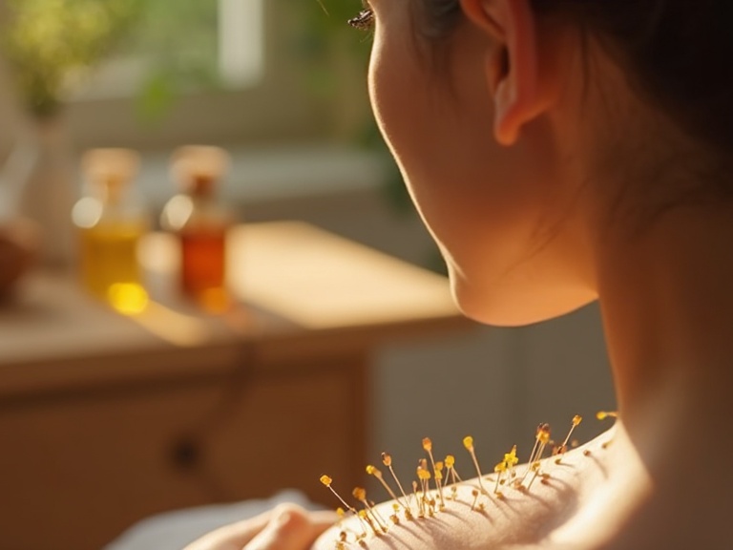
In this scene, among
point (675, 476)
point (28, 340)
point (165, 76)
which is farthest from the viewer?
point (165, 76)

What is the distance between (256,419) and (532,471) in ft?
4.01

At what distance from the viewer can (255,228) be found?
8.15 ft

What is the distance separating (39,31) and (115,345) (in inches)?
22.5

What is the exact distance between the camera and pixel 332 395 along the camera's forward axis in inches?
80.7

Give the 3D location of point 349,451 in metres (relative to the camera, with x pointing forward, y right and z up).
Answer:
(2.08, -0.02, -0.22)

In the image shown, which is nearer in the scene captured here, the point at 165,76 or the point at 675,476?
the point at 675,476

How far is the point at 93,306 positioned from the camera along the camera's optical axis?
202 cm

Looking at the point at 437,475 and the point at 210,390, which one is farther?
the point at 210,390

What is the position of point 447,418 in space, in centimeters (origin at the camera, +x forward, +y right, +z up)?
(287, 14, -25)

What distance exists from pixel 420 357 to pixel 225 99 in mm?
582

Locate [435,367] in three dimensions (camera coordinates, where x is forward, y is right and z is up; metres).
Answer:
(2.85, 0.12, -0.16)

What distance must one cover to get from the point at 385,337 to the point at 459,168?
1269 millimetres

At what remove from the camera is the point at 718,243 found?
658mm

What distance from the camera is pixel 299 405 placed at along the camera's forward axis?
80.1 inches

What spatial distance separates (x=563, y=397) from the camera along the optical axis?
280 centimetres

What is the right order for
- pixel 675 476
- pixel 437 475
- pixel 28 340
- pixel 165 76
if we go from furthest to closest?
pixel 165 76
pixel 28 340
pixel 437 475
pixel 675 476

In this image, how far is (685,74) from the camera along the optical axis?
63cm

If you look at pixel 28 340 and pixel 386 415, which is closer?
pixel 28 340

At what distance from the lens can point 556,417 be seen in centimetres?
285

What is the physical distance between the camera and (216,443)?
200cm

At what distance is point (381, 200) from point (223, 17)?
0.46 m

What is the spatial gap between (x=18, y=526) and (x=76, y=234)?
481 millimetres
